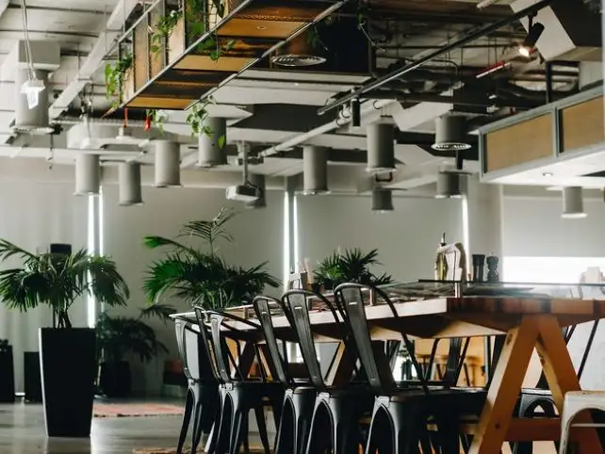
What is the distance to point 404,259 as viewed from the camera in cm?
1772

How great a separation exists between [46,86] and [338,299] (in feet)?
23.0

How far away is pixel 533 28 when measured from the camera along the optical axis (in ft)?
25.5

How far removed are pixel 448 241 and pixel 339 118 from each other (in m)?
7.15

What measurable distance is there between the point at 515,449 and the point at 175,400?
9.88m

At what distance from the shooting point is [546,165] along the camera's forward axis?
9.27 m

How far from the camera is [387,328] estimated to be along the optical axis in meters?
4.30

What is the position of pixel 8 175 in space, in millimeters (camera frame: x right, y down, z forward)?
(-4127, -720, 15984)

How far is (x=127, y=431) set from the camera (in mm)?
8961

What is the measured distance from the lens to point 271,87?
9.57 metres

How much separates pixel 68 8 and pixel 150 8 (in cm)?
324

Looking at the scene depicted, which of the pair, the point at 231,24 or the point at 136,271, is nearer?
the point at 231,24

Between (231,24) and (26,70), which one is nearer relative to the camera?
(231,24)

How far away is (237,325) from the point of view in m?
5.75

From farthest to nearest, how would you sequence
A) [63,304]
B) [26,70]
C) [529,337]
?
[26,70], [63,304], [529,337]

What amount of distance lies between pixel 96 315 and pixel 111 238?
1.12 m

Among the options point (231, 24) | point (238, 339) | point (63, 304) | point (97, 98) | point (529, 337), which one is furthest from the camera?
point (97, 98)

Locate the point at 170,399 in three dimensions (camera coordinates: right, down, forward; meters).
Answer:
(-1.66, 2.17, 14.28)

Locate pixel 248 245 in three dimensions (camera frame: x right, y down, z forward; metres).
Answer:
(-0.81, 0.28, 17.12)

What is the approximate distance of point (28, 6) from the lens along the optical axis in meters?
9.24

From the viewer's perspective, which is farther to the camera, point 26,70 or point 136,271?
point 136,271

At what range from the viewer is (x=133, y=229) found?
54.6 feet

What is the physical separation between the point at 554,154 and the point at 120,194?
288 inches
